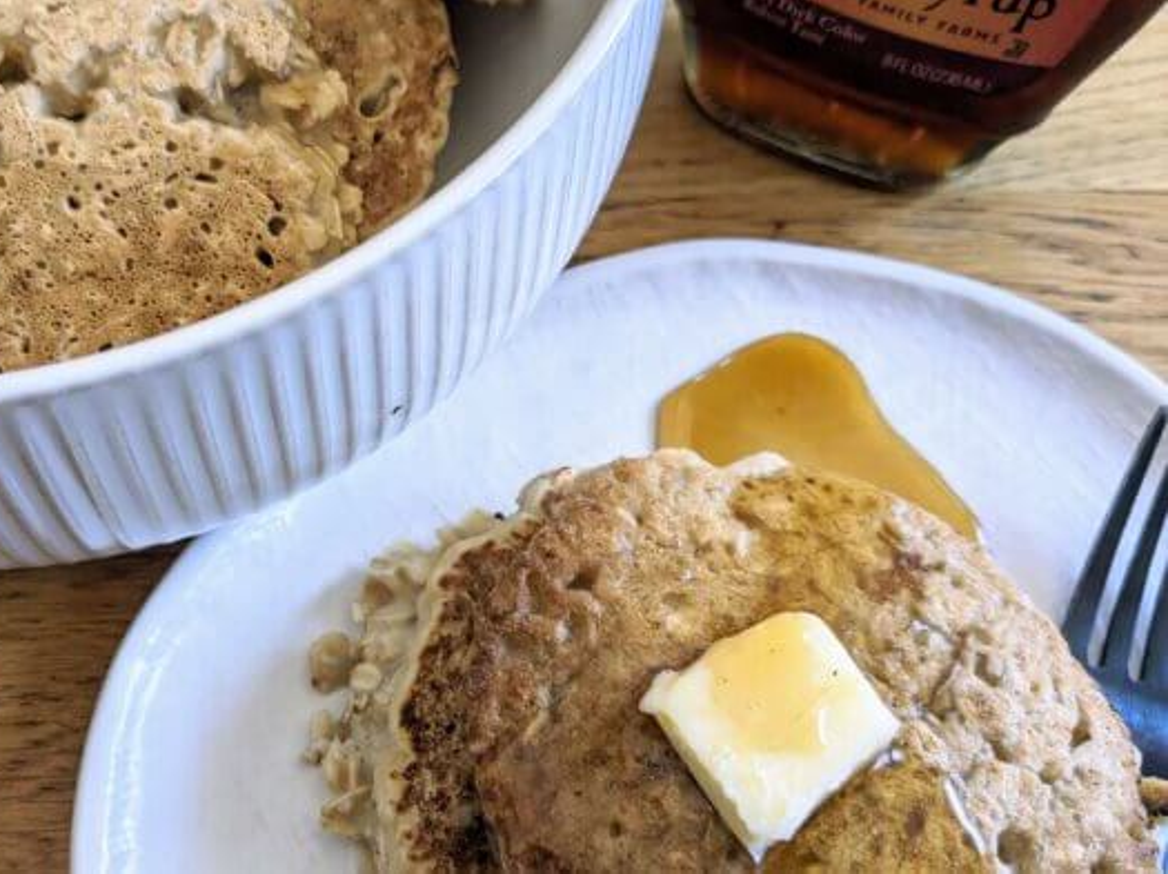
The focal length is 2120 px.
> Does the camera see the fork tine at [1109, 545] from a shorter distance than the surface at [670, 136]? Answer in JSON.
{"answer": true}
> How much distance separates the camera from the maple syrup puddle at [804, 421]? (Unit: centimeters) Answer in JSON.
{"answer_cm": 29}
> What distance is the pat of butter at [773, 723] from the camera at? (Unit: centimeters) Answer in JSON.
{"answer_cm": 24}
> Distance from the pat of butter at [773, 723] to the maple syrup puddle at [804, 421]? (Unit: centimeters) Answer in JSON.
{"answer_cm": 7}
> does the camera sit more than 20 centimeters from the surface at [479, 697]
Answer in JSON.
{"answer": true}
